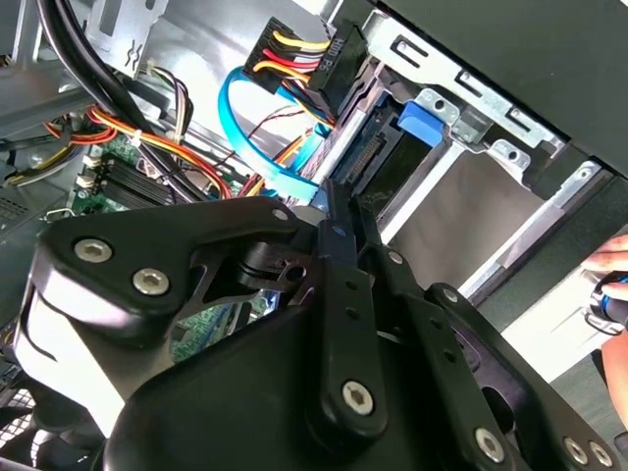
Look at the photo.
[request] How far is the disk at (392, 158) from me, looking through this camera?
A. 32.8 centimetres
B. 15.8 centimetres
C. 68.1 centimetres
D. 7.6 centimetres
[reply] B
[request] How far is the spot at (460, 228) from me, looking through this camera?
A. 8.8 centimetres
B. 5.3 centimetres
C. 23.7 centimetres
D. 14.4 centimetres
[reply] C
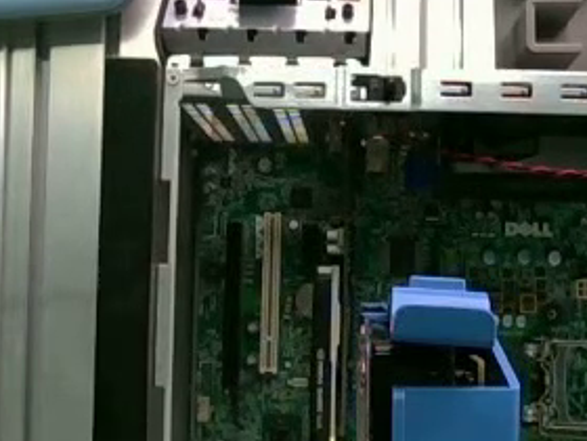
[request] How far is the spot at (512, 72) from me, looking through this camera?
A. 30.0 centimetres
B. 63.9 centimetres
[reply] A
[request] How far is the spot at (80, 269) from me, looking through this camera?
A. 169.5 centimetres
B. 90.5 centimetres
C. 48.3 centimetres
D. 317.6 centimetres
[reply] C
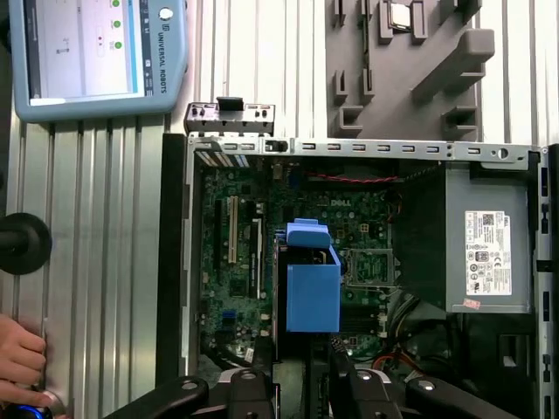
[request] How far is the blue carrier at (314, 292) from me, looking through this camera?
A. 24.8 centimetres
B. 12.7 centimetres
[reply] B
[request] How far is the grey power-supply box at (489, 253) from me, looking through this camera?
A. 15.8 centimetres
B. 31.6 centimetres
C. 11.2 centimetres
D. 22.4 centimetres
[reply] B
